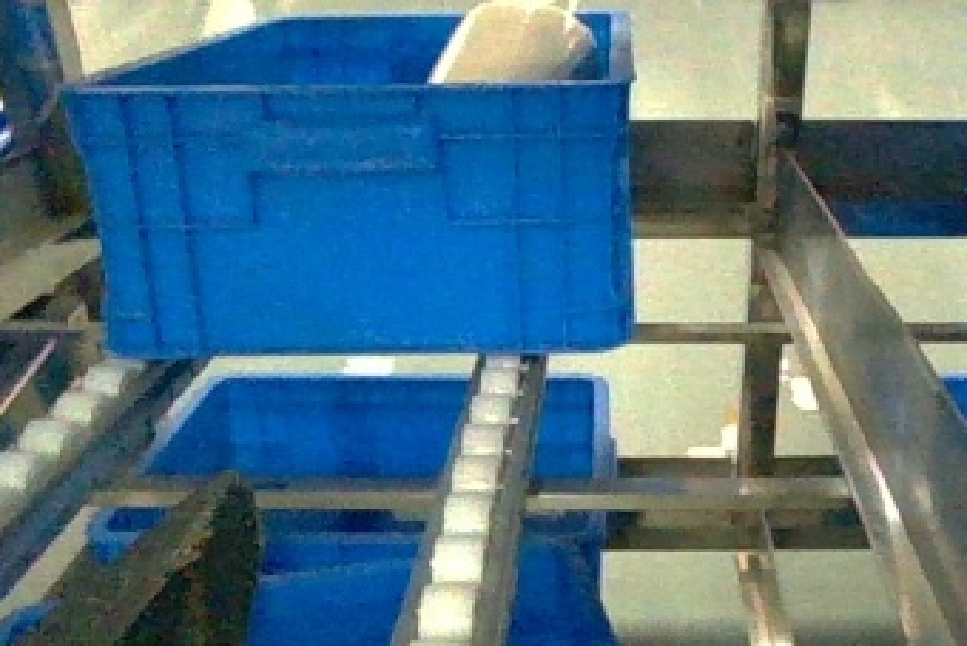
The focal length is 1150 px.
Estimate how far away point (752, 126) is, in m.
1.06
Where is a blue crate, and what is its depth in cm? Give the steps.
Location: (297, 197)
Edge pixels: (91, 190), (625, 180)
Apparent size = sqrt((625 - 91)^2 + (190 - 180)^2) = 534 px
Real size ≈ 30.1 cm
Depth = focal length * real size / apparent size = 1150 * 30.1 / 534 = 64.8 cm
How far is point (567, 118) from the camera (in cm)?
63.2
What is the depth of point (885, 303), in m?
0.64
